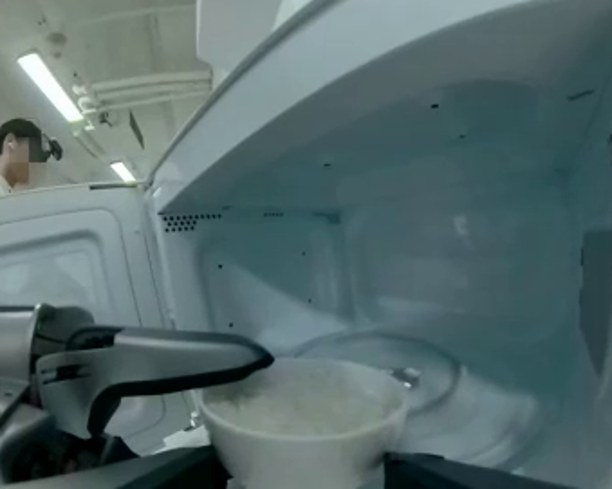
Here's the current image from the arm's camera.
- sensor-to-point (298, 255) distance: 13.5 inches
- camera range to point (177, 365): 3.9 inches
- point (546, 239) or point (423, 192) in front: point (546, 239)
